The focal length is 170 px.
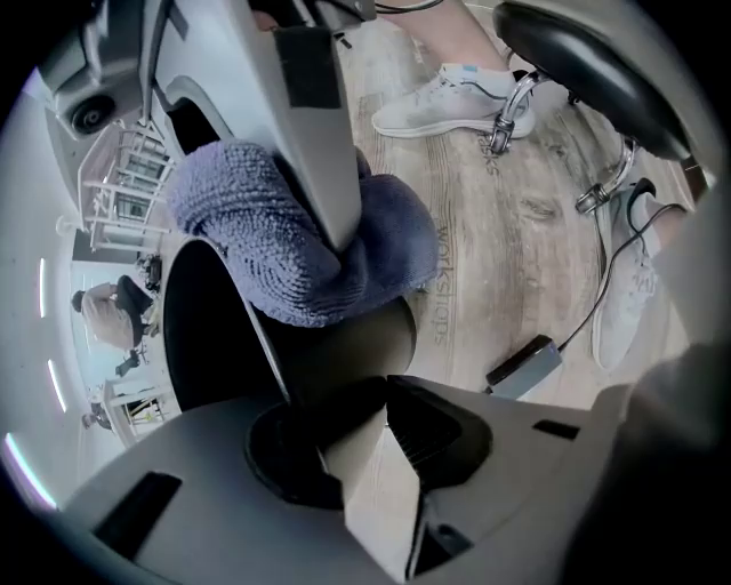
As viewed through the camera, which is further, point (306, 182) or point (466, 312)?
point (466, 312)

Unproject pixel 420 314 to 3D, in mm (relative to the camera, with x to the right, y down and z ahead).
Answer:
(87, 38, 270)

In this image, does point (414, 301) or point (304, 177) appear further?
point (414, 301)

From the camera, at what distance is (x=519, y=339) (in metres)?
0.213

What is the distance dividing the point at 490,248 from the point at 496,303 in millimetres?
86

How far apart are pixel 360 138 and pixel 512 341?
1.610 feet

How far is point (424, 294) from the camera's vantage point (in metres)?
0.269

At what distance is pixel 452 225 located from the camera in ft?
0.826

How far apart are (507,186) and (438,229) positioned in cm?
14.9

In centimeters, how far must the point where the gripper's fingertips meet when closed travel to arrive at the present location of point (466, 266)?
22.0

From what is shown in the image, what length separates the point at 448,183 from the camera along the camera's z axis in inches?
9.90

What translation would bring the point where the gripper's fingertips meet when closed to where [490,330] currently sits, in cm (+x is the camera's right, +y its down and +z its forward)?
(18.4, 0.8, 12.0)

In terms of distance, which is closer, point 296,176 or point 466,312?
point 296,176

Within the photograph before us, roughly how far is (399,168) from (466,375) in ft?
1.259

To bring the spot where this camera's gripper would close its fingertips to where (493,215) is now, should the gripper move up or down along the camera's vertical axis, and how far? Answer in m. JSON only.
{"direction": "up", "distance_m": 0.175}

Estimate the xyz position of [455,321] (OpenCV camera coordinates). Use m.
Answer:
(0.138, 0.048, 0.251)

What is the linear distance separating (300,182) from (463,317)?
0.906 feet

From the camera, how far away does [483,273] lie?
0.773ft

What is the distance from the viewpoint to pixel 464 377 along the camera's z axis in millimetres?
242

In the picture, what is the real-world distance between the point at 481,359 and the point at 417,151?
1.265ft

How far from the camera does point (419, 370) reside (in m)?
0.269

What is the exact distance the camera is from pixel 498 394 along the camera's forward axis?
19.4 cm

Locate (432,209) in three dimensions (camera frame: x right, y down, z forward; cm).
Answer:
(11.0, -13.7, 26.3)

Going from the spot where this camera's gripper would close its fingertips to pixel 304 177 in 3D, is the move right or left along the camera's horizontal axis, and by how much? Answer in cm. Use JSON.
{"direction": "left", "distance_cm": 2.2}

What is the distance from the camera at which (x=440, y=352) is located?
25.8 centimetres
